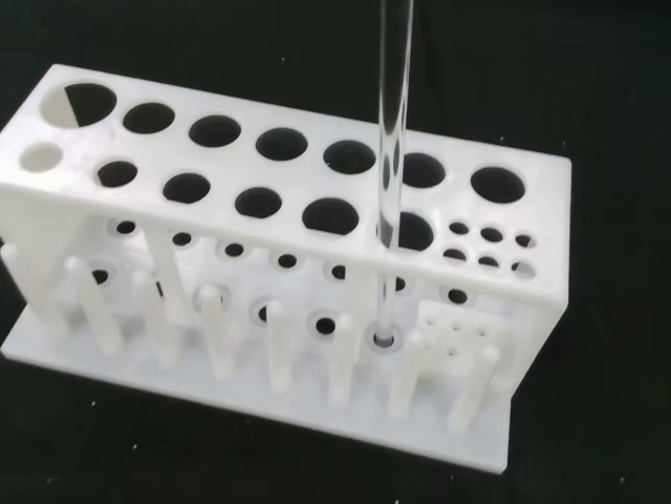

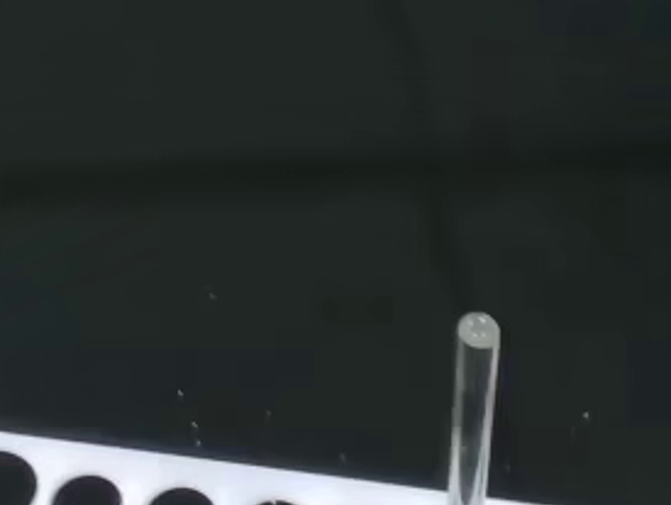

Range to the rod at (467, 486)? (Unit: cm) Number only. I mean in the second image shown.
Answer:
32.6
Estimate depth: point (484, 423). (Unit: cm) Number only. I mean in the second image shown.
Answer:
30.8
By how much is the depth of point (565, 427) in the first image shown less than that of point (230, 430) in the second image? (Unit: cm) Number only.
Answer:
28.3
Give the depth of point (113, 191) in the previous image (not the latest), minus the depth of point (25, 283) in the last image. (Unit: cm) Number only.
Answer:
-37.4
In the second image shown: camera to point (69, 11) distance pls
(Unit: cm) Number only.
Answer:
74.2
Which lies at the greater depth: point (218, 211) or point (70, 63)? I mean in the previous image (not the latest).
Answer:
point (70, 63)
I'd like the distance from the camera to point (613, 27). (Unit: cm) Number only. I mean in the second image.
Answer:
74.9
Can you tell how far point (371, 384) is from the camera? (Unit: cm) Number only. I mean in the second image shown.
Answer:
59.0
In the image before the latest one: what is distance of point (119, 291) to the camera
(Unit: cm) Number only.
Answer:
31.4
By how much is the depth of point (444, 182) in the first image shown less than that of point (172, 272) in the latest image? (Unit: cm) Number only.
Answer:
37.3
